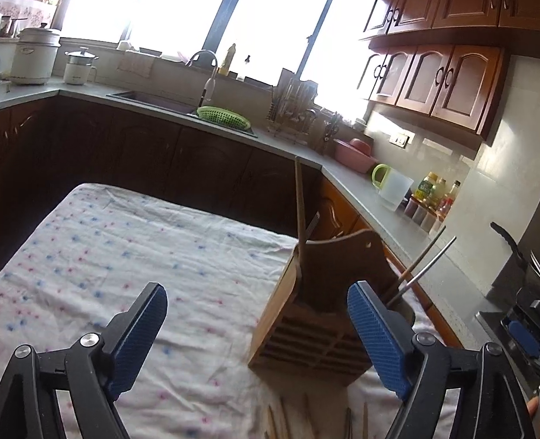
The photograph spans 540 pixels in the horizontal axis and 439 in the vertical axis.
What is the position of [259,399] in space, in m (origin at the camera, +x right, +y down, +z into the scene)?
(-0.009, 0.207, 0.255)

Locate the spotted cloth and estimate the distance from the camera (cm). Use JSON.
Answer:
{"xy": [102, 263], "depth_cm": 32.8}

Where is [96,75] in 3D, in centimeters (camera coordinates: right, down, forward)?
(-120.8, -100.8, 137.4)

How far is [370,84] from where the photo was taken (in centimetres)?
159.7

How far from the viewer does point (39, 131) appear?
922 mm

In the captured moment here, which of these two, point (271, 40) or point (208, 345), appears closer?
point (208, 345)

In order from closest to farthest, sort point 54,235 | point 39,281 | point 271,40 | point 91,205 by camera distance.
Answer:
point 39,281 < point 54,235 < point 91,205 < point 271,40

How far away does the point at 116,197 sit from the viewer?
475 mm

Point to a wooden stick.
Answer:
(300, 203)

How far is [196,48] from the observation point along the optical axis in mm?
1569

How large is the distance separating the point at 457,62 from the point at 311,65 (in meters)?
1.15

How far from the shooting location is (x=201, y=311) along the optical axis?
0.34 metres

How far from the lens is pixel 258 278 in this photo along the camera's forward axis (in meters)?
0.45

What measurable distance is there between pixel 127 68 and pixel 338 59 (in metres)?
1.55

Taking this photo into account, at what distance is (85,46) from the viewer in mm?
1270

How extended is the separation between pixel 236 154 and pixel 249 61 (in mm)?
894

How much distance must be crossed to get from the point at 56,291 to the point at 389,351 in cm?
35.6

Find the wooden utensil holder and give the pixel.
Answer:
[322,306]

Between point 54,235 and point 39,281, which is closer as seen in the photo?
point 39,281

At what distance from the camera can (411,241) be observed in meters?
0.84
